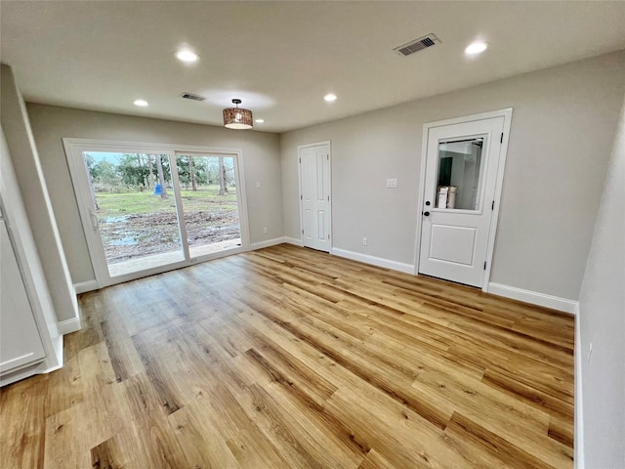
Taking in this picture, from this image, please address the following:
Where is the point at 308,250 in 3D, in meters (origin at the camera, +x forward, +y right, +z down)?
(5.16, -0.09, 0.34)

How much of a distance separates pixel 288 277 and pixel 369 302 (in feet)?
4.45

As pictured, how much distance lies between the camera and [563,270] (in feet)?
8.21

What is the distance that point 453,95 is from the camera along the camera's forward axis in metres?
2.94

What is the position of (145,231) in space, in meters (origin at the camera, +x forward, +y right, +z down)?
(3.98, -2.72, -0.06)

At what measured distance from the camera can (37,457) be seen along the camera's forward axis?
1324 mm

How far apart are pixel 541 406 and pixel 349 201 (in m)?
3.35

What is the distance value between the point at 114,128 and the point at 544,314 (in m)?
5.75

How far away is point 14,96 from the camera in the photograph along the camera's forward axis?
2016mm

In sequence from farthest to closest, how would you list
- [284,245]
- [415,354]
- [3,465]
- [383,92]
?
[284,245]
[383,92]
[415,354]
[3,465]

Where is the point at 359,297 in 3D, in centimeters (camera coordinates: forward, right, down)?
(301, 58, 78)

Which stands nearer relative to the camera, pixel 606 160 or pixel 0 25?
pixel 0 25

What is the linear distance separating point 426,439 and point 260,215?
461cm

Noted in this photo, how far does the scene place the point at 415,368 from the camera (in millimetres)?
1876

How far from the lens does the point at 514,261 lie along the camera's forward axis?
278 cm

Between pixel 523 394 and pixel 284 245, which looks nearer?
pixel 523 394

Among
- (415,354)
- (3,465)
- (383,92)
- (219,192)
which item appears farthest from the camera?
(219,192)

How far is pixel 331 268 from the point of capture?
13.4 ft

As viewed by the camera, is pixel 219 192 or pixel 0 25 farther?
pixel 219 192

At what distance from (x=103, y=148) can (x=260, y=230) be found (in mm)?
2871

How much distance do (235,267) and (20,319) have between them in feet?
8.43

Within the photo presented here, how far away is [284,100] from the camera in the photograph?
3.09m

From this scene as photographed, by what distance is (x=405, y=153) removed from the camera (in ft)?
11.4
